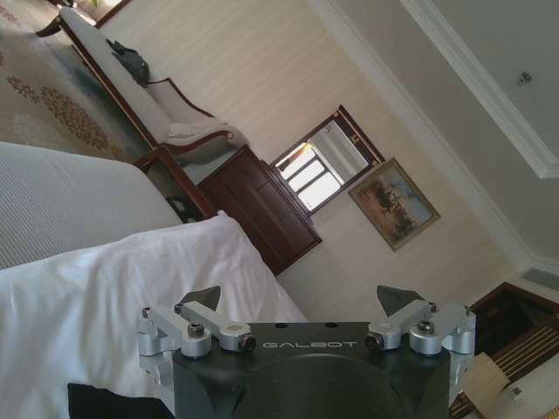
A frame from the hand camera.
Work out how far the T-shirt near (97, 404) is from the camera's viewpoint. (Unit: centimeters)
43.9 cm
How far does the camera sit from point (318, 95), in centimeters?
367.1 cm
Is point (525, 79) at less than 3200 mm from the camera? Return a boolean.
true
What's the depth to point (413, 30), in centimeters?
275.5 cm
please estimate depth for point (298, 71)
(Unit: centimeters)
367.2 cm
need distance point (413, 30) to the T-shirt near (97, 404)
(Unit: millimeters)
3167 mm
